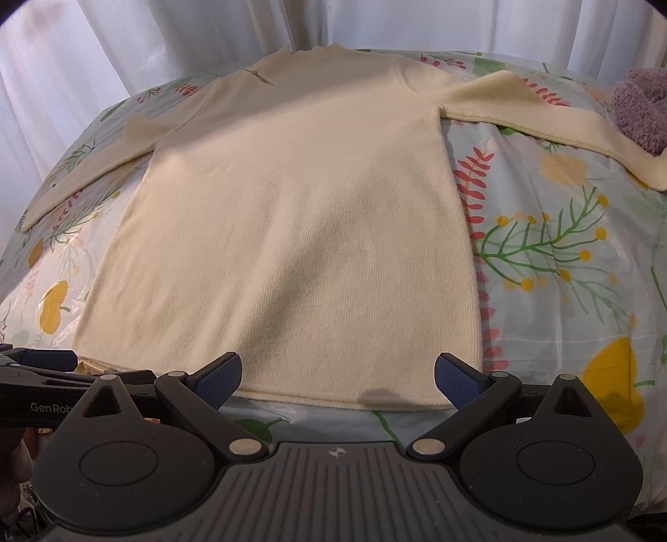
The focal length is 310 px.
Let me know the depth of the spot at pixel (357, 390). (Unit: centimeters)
19.6 centimeters.

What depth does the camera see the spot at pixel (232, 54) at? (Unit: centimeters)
Estimated at 50.7 centimeters.

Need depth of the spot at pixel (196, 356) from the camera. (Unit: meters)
0.217 meters or so.

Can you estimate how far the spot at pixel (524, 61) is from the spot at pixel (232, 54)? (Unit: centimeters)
That's roughly 61.0 centimeters.

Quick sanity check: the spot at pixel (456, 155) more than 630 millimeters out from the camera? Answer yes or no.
No

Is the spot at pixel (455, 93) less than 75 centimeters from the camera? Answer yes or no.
Yes

